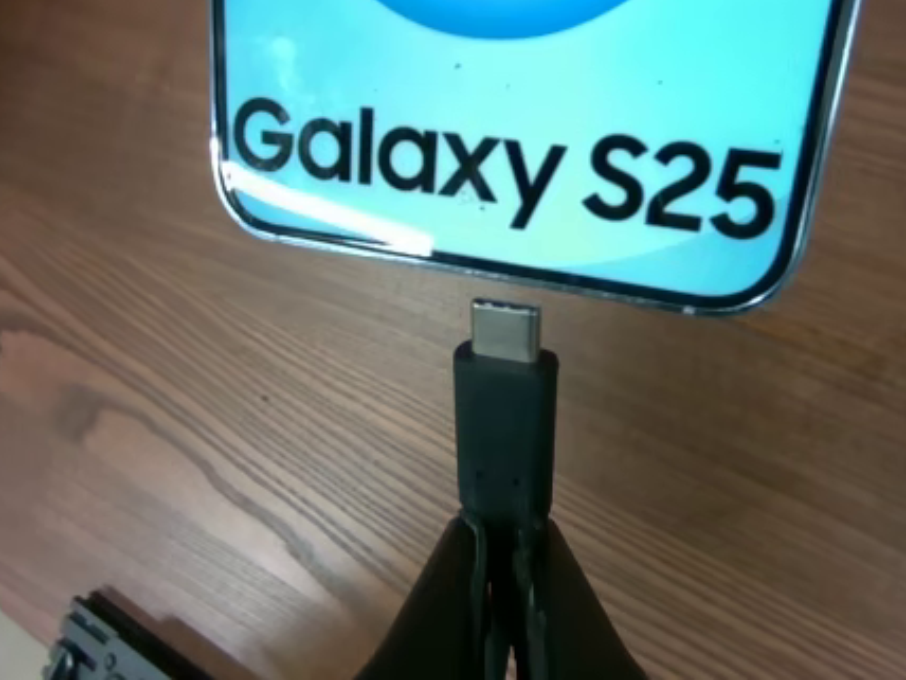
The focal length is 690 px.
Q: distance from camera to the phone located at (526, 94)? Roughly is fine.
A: I'd say 73 millimetres.
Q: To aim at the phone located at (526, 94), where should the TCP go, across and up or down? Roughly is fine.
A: 3 millimetres to the right and 60 millimetres up, roughly.
